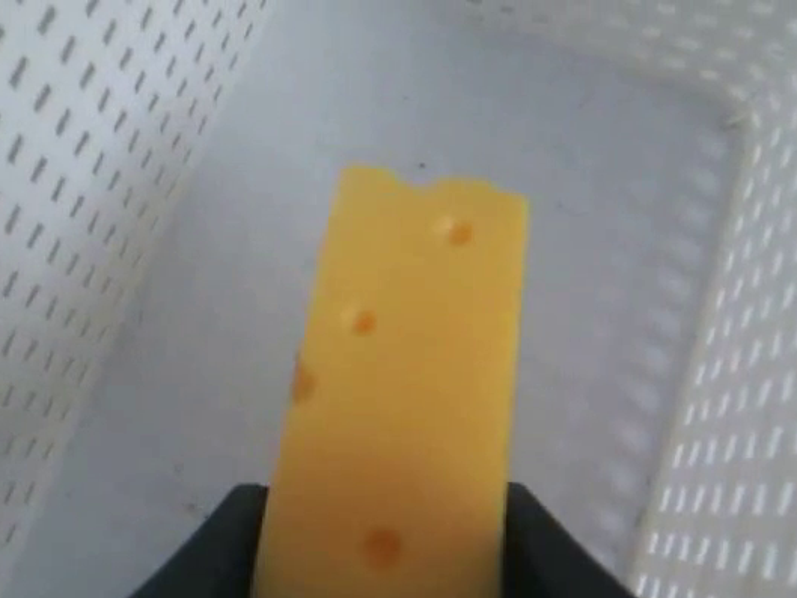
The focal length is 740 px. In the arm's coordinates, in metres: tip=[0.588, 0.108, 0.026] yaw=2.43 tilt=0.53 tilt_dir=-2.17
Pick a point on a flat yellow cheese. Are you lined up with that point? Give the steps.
Flat yellow cheese: at (406, 348)
Going straight down, the gripper lands at: (383, 541)
Error right in the image ≈ 0.004 m
Error up in the image ≈ 0.030 m
Image right, in the arm's axes = (cos(yaw), sin(yaw)) = (cos(2.43), sin(2.43)) = (-0.757, 0.653)
Image up, in the arm's axes = (-sin(yaw), cos(yaw)) = (-0.653, -0.757)
Move = error right * image right + error up * image up = 0.004 * (-0.757, 0.653) + 0.030 * (-0.653, -0.757) = (-0.023, -0.020) m
Goal = tip + move = (0.588, 0.108) + (-0.023, -0.020) = (0.565, 0.088) m
Length of the move = sqrt((-0.023)^2 + (-0.020)^2) = 0.030 m
Lined up (within 0.02 m)? 0.030 >= 0.02, so no
